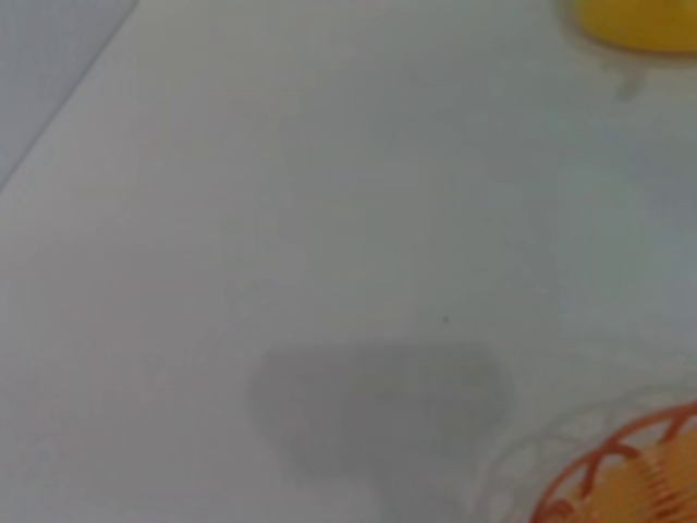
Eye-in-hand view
Q: Distance from camera to the surface at (494,63): does it exceed 0.9 meters?
A: No.
Q: Looking at this photo, what's the depth of the surface at (211,355)?
A: 0.320 meters.
Q: Distance of the surface at (101,158) relative to the banana at (636,23)?
A: 0.323 meters.
Q: How far back from the lens is the surface at (565,327)?
A: 0.298 meters.
Q: So how far away from us is the banana at (636,23) in this picture?
A: 0.377 meters.
Q: I'm checking: the surface at (278,107) further than 0.6 meters from the camera?
A: No.
Q: Along the viewing direction, how far away is the surface at (289,184)?
A: 0.375 meters.
